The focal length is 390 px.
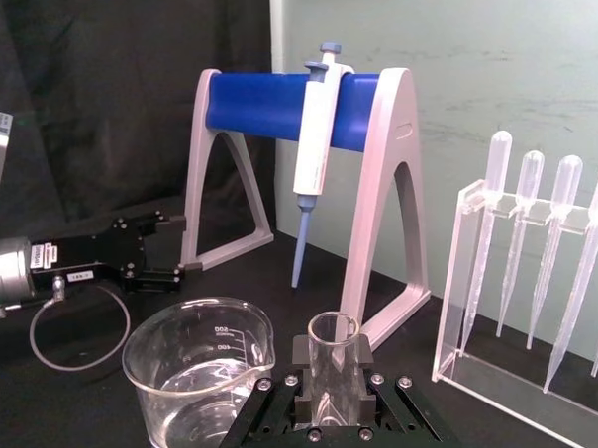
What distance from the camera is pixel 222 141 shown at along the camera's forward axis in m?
0.959

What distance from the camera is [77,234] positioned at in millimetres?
721

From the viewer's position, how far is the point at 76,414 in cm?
35.0

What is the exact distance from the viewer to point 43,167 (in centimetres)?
71.4

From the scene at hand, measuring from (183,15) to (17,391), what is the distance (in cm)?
70.9

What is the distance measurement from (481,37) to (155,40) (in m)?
0.600

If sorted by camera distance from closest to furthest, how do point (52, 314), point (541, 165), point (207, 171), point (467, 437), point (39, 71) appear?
1. point (541, 165)
2. point (467, 437)
3. point (52, 314)
4. point (39, 71)
5. point (207, 171)

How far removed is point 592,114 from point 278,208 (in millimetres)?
793

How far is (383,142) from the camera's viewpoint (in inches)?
13.03

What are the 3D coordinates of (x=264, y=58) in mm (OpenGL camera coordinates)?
(-82, 397, -931)

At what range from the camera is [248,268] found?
0.592m

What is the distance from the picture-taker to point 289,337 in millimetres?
453

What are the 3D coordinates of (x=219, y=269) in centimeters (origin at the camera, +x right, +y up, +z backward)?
(-12.0, -6.9, -59.1)

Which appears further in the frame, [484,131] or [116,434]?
[484,131]

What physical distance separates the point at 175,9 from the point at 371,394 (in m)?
0.839

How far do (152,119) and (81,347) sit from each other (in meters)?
0.527

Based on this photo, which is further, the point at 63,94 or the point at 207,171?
the point at 207,171

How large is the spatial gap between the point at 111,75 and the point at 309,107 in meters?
0.555

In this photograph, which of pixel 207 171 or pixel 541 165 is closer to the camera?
pixel 541 165

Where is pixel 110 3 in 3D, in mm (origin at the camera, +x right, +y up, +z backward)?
(-338, 397, -692)

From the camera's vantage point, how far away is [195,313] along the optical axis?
0.967ft

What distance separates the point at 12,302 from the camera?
0.353 metres

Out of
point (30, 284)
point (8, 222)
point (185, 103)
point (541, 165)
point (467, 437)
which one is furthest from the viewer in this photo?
point (185, 103)
